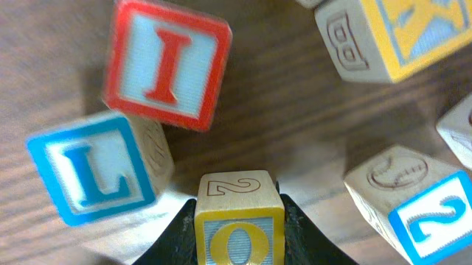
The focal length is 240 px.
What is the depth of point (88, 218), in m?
0.073
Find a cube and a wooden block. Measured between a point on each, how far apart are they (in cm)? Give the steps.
Cube: pixel (102, 157), depth ~ 6.9 cm
Wooden block: pixel (410, 191), depth ~ 8.2 cm
Difference across the image ~ 10.0 cm
Depth difference = 8.2 - 6.9 = 1.3 cm
Straight-line distance = sqrt(difference across the image**2 + depth difference**2) = sqrt(10.0**2 + 1.3**2) = 10.1 cm
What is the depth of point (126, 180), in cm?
7.1
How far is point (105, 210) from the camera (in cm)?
7.3
